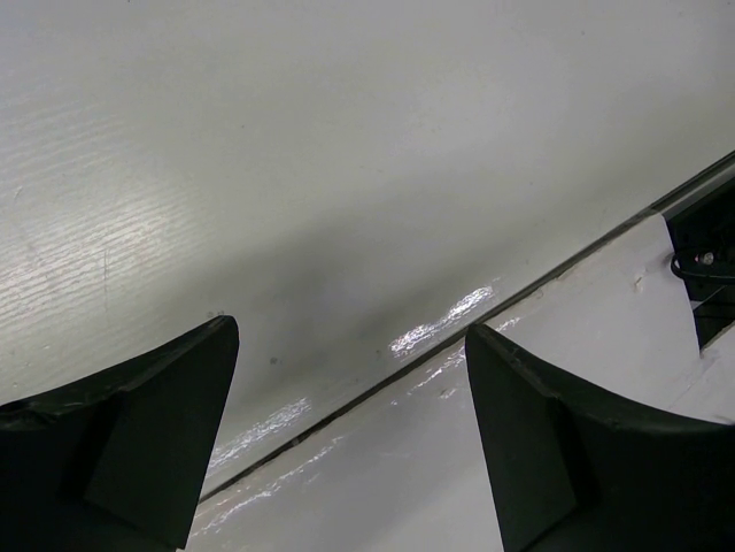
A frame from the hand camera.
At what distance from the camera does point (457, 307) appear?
Somewhere near 286 millimeters.
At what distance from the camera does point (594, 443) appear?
Somewhere near 66 millimeters.
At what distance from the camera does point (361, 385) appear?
Somewhere near 266 millimeters.
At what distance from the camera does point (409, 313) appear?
Somewhere near 275 millimeters.
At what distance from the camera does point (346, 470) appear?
Somewhere near 261 millimeters.
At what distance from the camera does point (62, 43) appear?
Somewhere near 209 millimeters.
